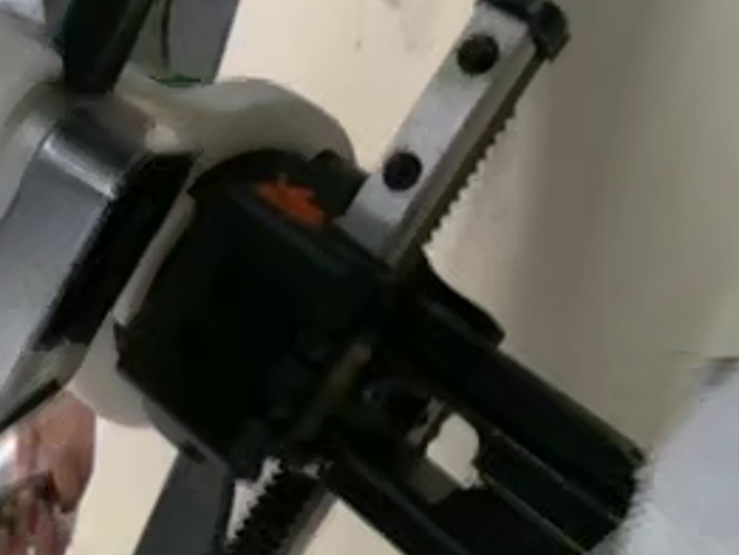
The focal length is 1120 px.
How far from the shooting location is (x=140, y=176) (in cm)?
13.7

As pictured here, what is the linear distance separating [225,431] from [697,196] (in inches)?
4.37

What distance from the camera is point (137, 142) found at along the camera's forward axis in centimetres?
12.3

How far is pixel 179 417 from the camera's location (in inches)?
6.38

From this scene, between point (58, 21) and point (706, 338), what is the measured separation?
132 millimetres

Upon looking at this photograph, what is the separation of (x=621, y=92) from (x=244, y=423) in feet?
0.445

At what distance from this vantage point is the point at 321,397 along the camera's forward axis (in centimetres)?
15.8

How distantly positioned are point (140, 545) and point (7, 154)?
32.0cm

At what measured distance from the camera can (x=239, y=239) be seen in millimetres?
160

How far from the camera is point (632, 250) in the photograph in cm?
23.5

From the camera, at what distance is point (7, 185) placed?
0.119 m

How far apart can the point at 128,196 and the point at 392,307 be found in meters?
0.044

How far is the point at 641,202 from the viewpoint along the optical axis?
0.237 meters

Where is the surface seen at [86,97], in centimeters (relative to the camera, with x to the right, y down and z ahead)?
(-3.3, -2.1, 12.6)

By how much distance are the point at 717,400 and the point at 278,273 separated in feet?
0.298

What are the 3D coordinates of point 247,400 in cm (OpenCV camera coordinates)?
(-1.8, 1.8, 15.8)

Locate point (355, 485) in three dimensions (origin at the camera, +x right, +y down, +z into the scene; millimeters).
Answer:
(-2, 31, 166)

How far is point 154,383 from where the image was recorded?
6.43 inches
